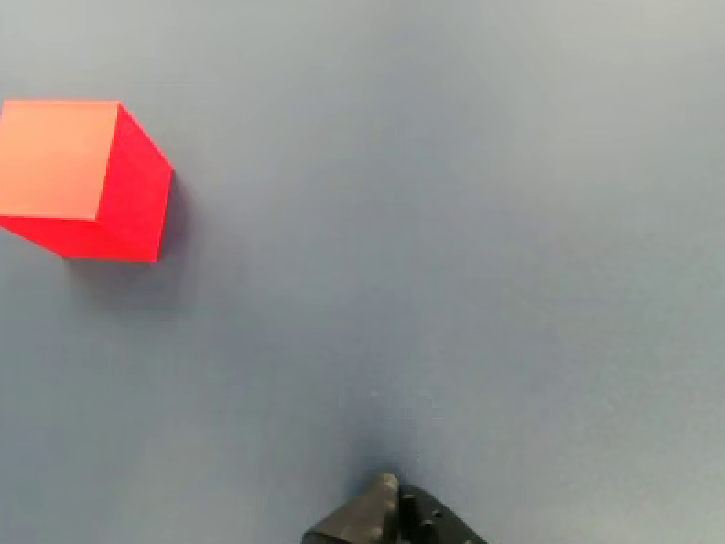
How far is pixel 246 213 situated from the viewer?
0.504 feet

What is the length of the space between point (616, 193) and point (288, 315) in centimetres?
11.0

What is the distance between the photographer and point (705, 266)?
0.481ft

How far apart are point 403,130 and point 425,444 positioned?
0.103 metres

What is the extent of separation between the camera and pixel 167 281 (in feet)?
0.481

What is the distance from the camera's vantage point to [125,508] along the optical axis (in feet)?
0.410

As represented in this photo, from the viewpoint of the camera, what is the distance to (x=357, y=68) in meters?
0.170

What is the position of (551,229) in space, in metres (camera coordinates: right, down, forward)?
(0.058, -0.012, 0.151)

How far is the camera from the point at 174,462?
0.423 ft

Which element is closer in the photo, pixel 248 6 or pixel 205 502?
pixel 205 502

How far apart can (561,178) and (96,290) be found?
158 millimetres

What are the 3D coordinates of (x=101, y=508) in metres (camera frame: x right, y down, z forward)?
(-0.081, 0.073, 0.125)

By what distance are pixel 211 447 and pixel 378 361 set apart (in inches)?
2.29

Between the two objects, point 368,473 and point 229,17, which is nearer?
point 368,473

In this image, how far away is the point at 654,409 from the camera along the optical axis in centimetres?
13.4

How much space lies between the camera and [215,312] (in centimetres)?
14.3

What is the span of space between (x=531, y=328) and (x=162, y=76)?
0.520 feet

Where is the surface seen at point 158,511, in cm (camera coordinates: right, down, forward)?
(-6.2, 7.3, 12.5)

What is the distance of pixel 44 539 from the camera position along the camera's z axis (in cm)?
12.2

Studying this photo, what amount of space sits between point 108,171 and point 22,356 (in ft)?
0.240

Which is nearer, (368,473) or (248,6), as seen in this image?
(368,473)
